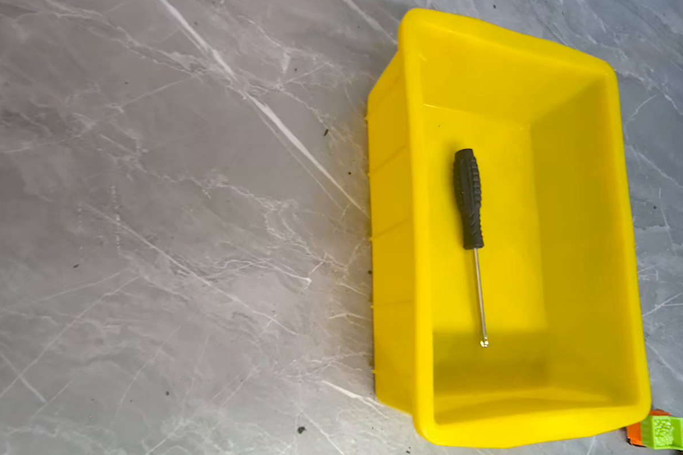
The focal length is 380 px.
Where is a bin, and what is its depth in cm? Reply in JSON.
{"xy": [496, 91], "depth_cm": 29.7}
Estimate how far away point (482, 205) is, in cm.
32.0
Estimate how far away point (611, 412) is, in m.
0.245
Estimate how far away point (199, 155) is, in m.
0.257
